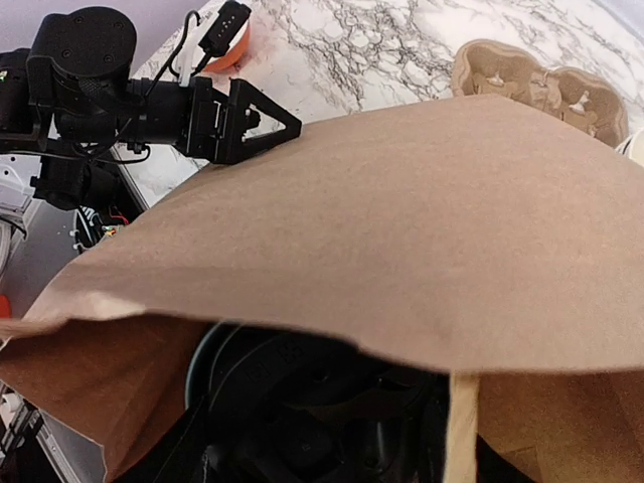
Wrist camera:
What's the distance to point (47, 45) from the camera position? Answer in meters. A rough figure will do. 0.14
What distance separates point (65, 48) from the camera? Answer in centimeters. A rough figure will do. 15
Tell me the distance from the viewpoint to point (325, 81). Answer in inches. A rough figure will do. 16
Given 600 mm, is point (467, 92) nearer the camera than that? Yes
